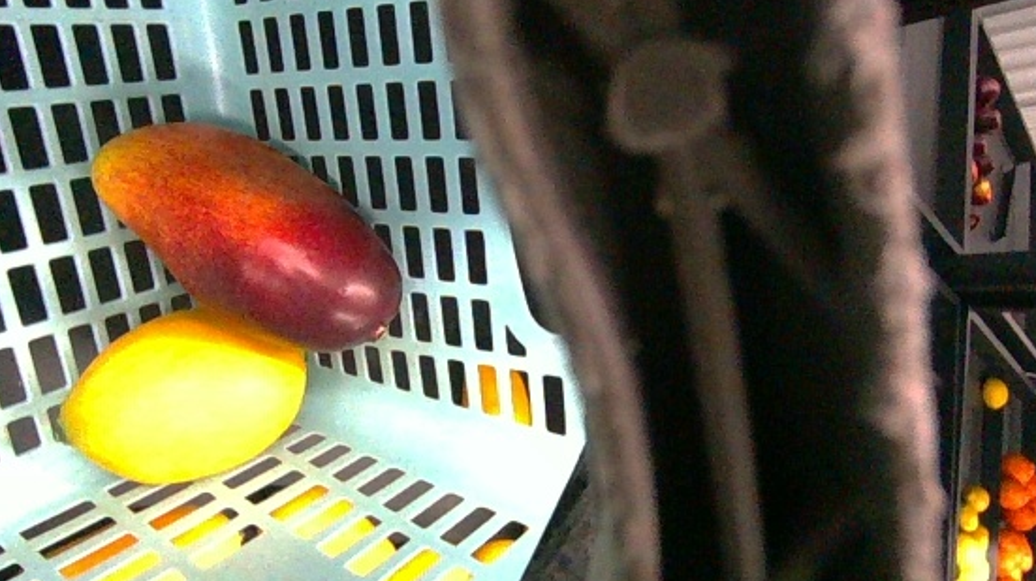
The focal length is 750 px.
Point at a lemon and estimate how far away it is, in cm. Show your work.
Location: (198, 388)
Endpoints: (98, 356), (271, 443)
Size in the image = sqrt((271 - 98)**2 + (443 - 356)**2) = 194 px
Physical size ~ 7.3 cm
Depth = focal length * physical size / size in the image = 750 * 7.3 / 194 = 28.2 cm
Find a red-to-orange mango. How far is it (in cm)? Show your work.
Location: (256, 237)
Endpoints: (113, 139), (385, 327)
Size in the image = sqrt((385 - 113)**2 + (327 - 139)**2) = 331 px
Physical size ~ 11.9 cm
Depth = focal length * physical size / size in the image = 750 * 11.9 / 331 = 27.0 cm
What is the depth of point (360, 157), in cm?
29.2
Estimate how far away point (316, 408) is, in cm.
33.4
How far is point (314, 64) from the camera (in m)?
0.288
